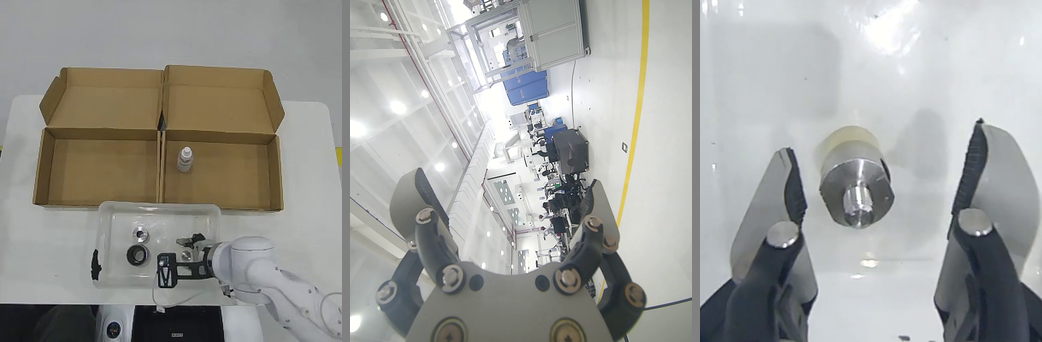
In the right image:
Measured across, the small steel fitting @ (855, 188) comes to 0.024 metres.
